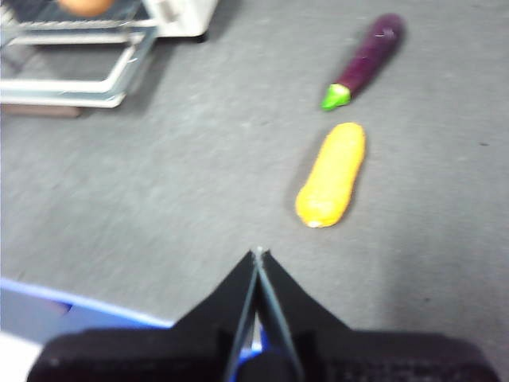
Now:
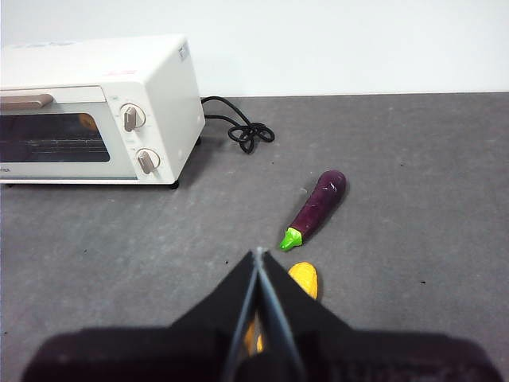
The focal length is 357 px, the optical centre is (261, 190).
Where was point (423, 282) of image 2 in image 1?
[484, 145]
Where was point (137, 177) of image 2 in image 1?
[158, 28]
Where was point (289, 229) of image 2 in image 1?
[334, 86]
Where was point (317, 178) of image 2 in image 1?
[369, 25]
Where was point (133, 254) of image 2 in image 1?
[165, 114]
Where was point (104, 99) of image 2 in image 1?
out of view
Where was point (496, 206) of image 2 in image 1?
out of view
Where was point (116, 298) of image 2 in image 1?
[153, 158]
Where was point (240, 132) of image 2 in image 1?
out of view
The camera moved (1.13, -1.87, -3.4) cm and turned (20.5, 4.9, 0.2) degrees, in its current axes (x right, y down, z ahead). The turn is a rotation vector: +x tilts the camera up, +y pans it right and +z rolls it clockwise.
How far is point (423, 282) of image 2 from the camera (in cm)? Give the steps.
Same point in image 1: (484, 145)
Lens distortion: small
Corrected for the turn = (484, 145) rotated by (-20.5, -4.9, -0.2) degrees = (447, 273)
Shift in x = 447 − 423 = 24 px
Pixels from centre = 447 − 261 = 186 px
Depth = (focal length × move right − pixels from centre × move ahead) ÷ shift = (357 × 1.13 − 186 × (-3.4)) ÷ 24 = (403.41 − (-632.4)) ÷ 24 = 1035.81 ÷ 24 = 43.2 cm
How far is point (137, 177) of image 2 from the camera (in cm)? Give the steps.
Same point in image 1: (158, 28)
Lens distortion: small
Corrected for the turn = (158, 28) rotated by (-20.5, -4.9, -0.2) degrees = (134, 164)
Shift in y = 164 − 177 = -13 px
Pixels from centre = 164 − 190 = -26 px
Depth = (focal length × move down − pixels from centre × move ahead) ÷ shift = (357 × (-1.87) − (-26) × (-3.4)) ÷ (-13) = (-667.59 − 88.4) ÷ (-13) = -755.99 ÷ (-13) = 58.2 cm
